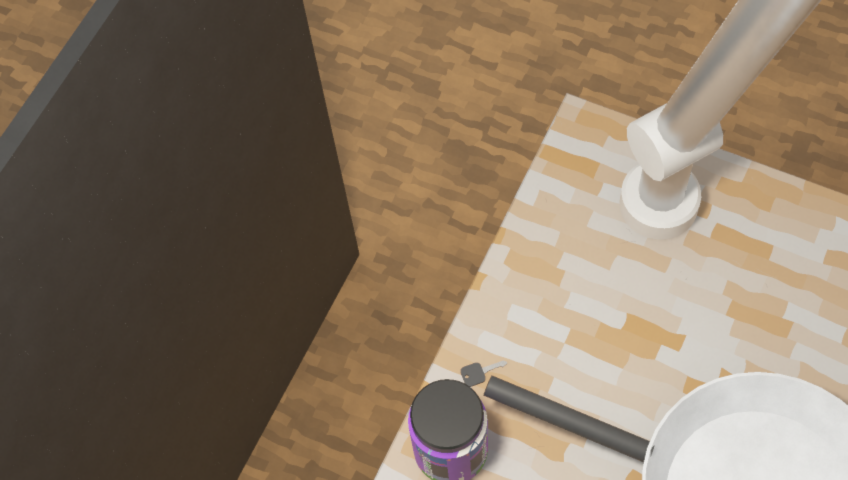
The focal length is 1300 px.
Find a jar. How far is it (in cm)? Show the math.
Position in the image: (448, 430)
Edges: (409, 429), (487, 429)
Apparent size = 487 - 409 = 78 px
Actual size: about 7.4 cm
Depth = focal length * actual size / apparent size = 1300 * 7.4 / 78 = 123.3 cm
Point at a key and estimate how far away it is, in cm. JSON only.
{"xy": [478, 372], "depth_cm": 135.0}
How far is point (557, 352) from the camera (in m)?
1.359
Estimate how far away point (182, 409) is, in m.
1.750
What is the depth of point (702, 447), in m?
1.301
